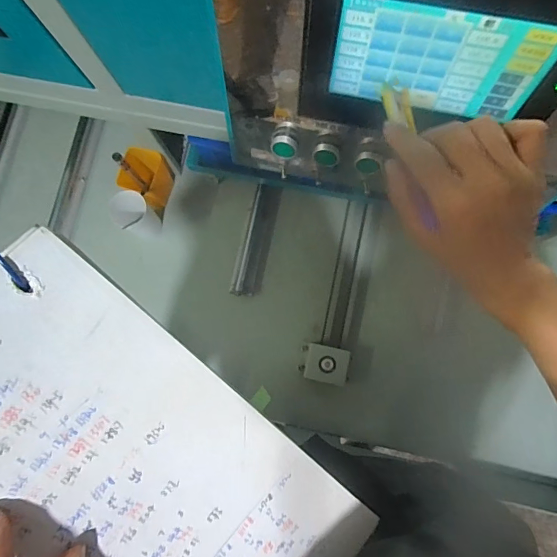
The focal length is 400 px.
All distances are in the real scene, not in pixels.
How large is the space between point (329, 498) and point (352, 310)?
47.5cm

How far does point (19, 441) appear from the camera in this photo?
0.556ft

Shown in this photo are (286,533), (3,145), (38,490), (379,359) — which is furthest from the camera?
(3,145)

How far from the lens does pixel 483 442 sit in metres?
0.670

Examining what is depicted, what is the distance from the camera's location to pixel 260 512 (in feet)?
0.793

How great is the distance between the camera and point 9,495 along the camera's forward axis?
6.73 inches

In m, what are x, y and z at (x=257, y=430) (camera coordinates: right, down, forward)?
(-0.012, 0.087, 0.231)

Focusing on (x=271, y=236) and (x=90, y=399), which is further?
(x=271, y=236)

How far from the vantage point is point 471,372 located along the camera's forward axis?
688mm

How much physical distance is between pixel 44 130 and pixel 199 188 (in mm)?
424

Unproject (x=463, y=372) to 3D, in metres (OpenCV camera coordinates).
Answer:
(0.318, 0.161, 0.693)

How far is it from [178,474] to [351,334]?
535mm

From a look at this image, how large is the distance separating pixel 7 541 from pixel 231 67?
352 mm

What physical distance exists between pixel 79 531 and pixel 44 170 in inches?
35.14

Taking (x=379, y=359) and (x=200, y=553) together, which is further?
(x=379, y=359)

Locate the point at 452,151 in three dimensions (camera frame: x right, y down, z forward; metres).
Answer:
(0.115, -0.083, 0.265)

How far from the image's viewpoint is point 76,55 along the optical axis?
455mm

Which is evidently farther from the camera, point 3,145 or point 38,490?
point 3,145

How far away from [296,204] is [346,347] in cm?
27.4

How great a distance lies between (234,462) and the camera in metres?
0.227

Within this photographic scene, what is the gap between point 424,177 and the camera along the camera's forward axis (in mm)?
266

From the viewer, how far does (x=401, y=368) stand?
712 millimetres

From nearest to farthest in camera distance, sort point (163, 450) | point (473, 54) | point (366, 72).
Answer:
point (163, 450) → point (473, 54) → point (366, 72)
